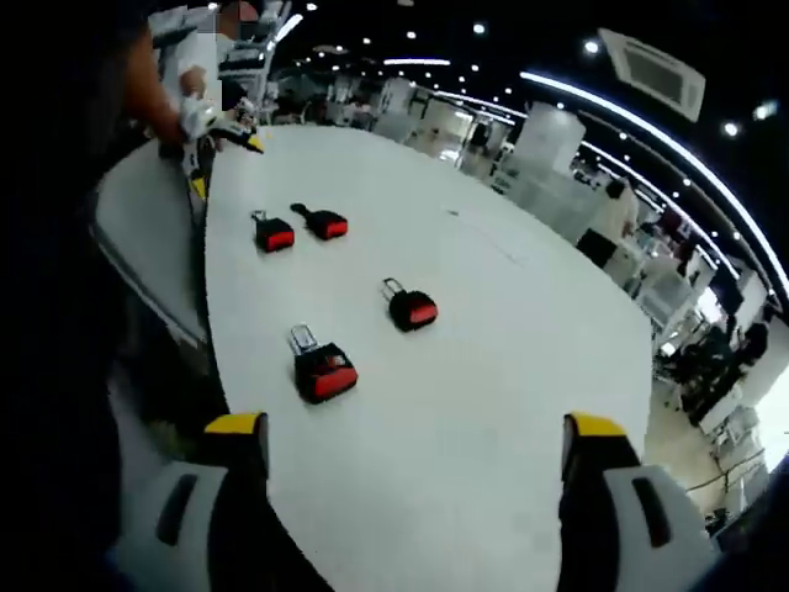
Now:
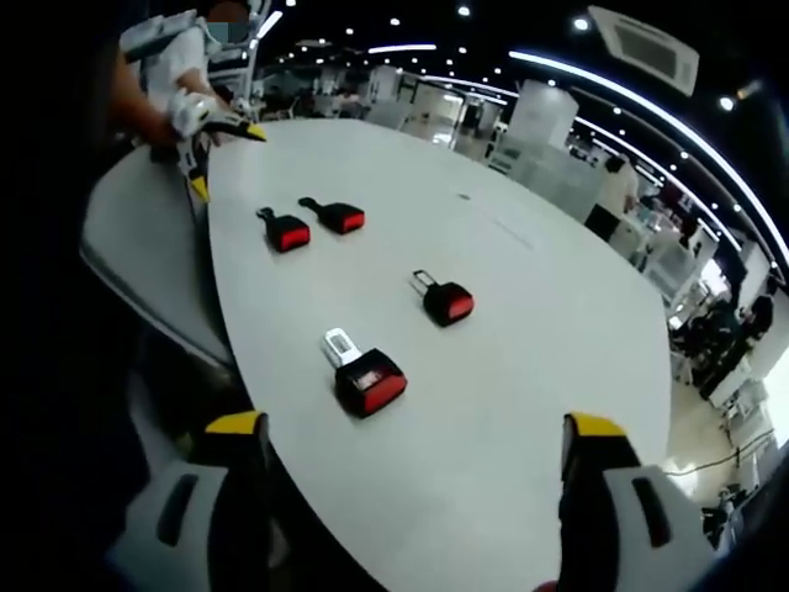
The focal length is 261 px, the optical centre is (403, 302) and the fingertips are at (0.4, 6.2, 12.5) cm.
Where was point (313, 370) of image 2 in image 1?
[278, 359]
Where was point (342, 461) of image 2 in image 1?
[299, 447]
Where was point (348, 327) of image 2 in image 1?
[314, 324]
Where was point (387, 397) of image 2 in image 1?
[339, 387]
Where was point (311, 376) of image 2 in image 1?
[275, 364]
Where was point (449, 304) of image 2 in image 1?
[411, 309]
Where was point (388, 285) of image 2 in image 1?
[361, 291]
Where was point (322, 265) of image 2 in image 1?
[303, 268]
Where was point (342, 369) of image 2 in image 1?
[300, 357]
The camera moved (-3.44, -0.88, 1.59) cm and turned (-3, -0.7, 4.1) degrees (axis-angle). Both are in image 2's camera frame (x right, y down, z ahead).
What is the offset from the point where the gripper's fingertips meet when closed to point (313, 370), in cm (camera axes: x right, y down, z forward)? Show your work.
Same point in image 1: (278, 359)
Lens distortion: too large to triangulate
Depth ≈ 22.4 cm
Right of the camera ≈ -8.2 cm
Down from the camera ≈ 6.2 cm
Offset = (right, down, depth) − fingertips = (-8.2, 6.2, 22.4) − (0.4, 6.2, 12.5) = (-8.6, 0.0, 9.9) cm
Between the fingers? no
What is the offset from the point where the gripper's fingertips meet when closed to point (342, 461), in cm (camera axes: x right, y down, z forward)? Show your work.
Same point in image 1: (299, 447)
Lens distortion: too large to triangulate
Depth ≈ 17.2 cm
Right of the camera ≈ -4.8 cm
Down from the camera ≈ 12.4 cm
Offset = (right, down, depth) − fingertips = (-4.8, 12.4, 17.2) − (0.4, 6.2, 12.5) = (-5.2, 6.2, 4.7) cm
Between the fingers? no
